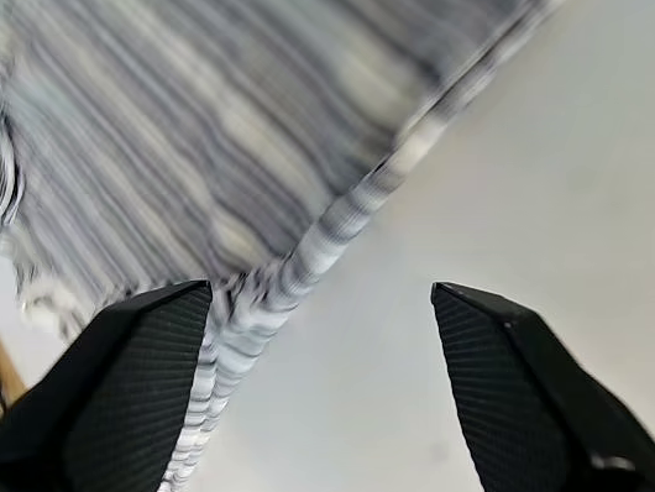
Can you tell me whether the point at <72, 284> or the point at <487, 225> is closer to the camera?
Answer: The point at <487, 225>
Guess how far the point at <291, 131> is from the lens.
Answer: 0.125 metres
For this image, determine the depth of the point at <21, 88>.
Answer: 0.243 metres
